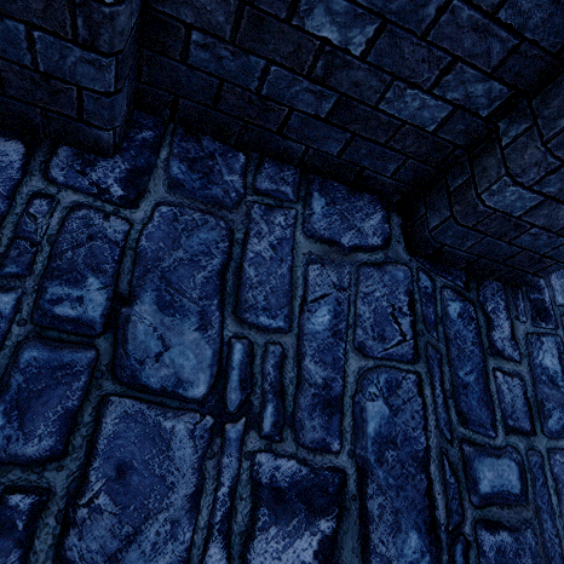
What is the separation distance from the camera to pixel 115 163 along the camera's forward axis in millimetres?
1935

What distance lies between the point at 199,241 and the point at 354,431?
3.87 feet

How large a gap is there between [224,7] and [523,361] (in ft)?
8.44

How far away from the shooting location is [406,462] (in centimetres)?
184

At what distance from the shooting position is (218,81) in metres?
1.94

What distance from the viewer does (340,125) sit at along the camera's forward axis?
2102mm

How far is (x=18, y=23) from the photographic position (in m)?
1.39

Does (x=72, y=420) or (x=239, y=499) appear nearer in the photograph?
(x=72, y=420)

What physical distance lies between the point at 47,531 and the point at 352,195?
86.8 inches

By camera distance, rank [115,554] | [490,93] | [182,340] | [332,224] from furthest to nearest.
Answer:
[332,224]
[490,93]
[182,340]
[115,554]

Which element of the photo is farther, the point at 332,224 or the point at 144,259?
the point at 332,224

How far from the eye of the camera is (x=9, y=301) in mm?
1505

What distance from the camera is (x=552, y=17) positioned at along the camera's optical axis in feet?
5.13

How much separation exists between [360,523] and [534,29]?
2211 millimetres

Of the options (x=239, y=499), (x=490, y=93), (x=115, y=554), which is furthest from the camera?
(x=490, y=93)

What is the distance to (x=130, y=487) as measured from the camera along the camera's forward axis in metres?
1.40

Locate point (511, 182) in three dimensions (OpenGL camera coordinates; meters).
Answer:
(1.12, 0.49, -1.87)

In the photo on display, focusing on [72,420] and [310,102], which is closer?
[72,420]

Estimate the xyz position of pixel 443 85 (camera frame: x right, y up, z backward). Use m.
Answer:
(0.78, 0.94, -1.85)

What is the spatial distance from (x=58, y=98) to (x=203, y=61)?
25.9 inches

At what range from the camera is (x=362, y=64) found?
180 cm

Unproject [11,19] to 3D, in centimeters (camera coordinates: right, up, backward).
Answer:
(-93, 90, -138)

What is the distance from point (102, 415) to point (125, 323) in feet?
1.21
